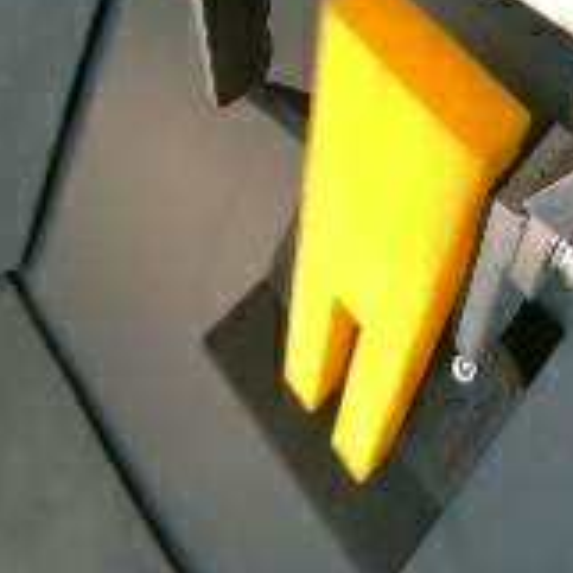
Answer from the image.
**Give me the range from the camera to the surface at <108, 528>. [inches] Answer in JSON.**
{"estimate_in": 13.7}

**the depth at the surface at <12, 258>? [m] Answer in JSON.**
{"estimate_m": 0.403}

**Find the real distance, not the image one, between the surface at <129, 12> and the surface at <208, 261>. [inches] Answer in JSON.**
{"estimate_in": 4.8}

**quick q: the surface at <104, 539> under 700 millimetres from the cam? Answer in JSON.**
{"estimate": true}

